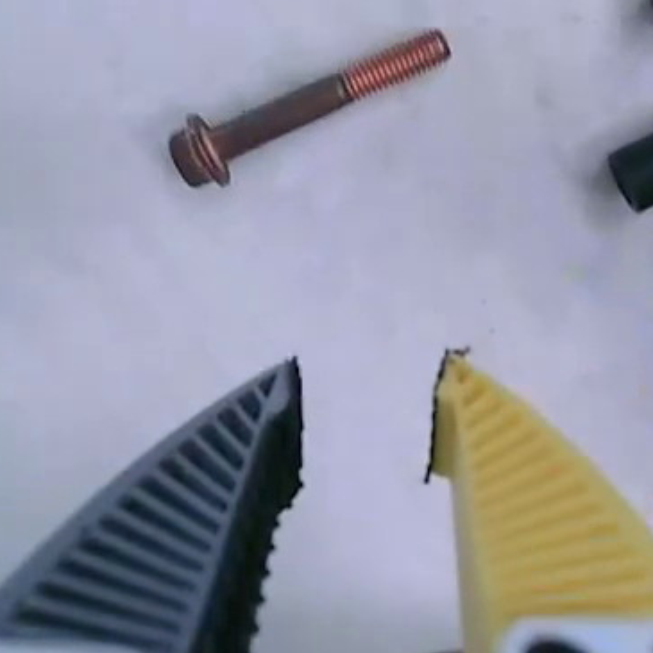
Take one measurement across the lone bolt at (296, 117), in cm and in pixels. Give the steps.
Actual size ≈ 7.4 cm
Edges: (174, 162), (428, 70)
Size in the image = √((428 - 174)² + (162 - 70)²) = 270 px
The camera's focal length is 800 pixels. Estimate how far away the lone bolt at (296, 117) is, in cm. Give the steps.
Distance from the camera = focal length × actual size / size in the image = 800 × 7.4 / 270 = 21.9 cm
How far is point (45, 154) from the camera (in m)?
0.23
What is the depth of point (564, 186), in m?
0.23
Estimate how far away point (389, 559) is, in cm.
26.8
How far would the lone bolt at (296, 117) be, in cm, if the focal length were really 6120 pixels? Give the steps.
Distance from the camera = focal length × actual size / size in the image = 6120 × 7.4 / 270 = 167.7 cm
